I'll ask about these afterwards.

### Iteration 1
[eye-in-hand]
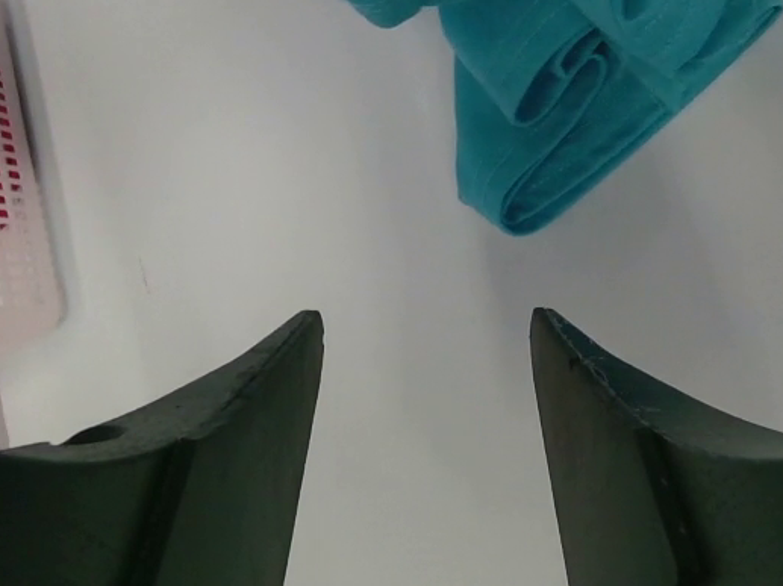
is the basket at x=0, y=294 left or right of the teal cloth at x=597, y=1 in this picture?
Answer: left
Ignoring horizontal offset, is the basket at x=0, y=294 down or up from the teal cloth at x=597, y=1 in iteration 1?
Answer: down

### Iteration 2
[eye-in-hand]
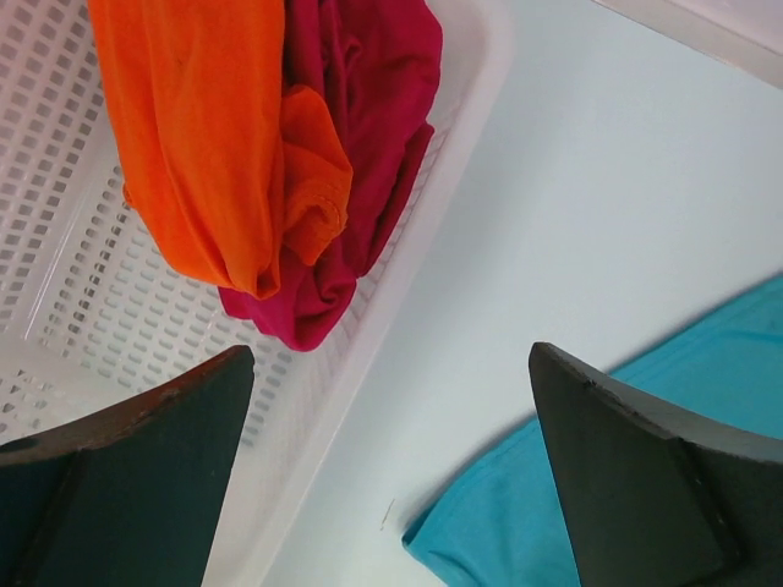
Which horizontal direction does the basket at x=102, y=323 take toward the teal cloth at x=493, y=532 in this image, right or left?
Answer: right
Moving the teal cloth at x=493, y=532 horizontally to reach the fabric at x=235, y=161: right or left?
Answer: left
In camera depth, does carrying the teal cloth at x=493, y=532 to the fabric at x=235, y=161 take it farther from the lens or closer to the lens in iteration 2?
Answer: closer
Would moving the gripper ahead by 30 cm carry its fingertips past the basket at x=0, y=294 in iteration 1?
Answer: yes
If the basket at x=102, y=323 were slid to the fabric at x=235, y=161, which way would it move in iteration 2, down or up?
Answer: up
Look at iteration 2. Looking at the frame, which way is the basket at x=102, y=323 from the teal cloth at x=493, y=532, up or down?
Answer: up
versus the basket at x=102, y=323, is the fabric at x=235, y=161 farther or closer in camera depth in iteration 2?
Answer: closer
